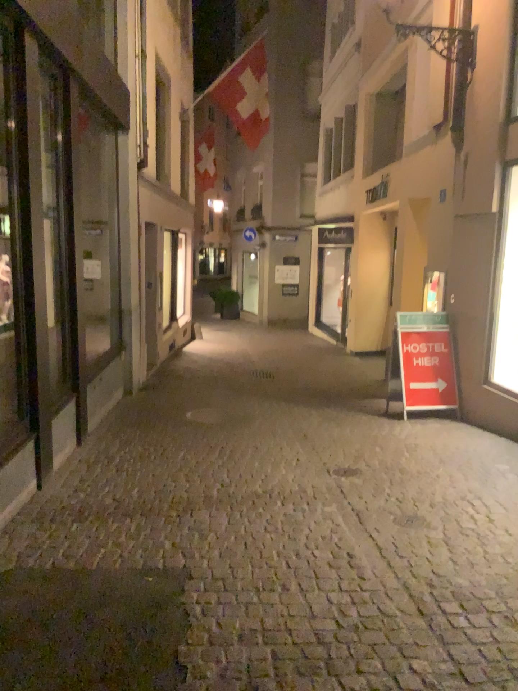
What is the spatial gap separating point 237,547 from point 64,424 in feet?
7.06

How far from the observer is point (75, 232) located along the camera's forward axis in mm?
4859

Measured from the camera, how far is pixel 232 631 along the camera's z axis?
2430 mm

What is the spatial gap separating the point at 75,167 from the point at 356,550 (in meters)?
3.72

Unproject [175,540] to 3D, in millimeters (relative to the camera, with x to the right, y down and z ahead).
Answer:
(-468, 1144, 3270)

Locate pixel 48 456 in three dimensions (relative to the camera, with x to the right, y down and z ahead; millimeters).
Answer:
(-1547, 873, 4262)

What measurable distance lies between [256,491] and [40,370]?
1740 mm

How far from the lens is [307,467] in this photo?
4.64 metres

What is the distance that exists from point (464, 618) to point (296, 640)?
797mm

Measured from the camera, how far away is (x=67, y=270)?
187 inches

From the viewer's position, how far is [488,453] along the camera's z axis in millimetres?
4910

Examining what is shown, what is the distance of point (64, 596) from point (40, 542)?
61 cm

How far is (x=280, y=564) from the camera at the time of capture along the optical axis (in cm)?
304

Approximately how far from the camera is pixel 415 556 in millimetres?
3193

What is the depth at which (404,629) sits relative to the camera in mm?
2510

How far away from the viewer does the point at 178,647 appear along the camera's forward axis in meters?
2.32

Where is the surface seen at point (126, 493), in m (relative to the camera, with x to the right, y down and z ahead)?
(-0.89, 1.06, 3.92)
